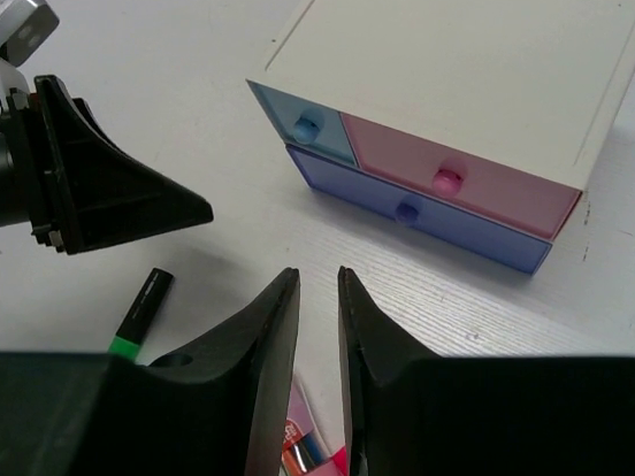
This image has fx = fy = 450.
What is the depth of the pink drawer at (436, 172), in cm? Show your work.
Actual size ≈ 14.7 cm
Opposite edges: (351, 144), (566, 216)
Size in the image = √((566 − 351)² + (216 − 144)²) = 227 px
Depth = focal length × actual size ÷ size in the image = 450 × 14.7 ÷ 227 = 29.1 cm
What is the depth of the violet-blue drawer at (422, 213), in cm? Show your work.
Actual size ≈ 22.0 cm
Opposite edges: (297, 165), (542, 259)
Size in the image = √((542 − 297)² + (259 − 165)²) = 262 px
Depth = focal length × actual size ÷ size in the image = 450 × 22.0 ÷ 262 = 37.8 cm
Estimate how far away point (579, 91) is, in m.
0.255
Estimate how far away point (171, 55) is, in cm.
58.8
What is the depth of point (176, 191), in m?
0.286
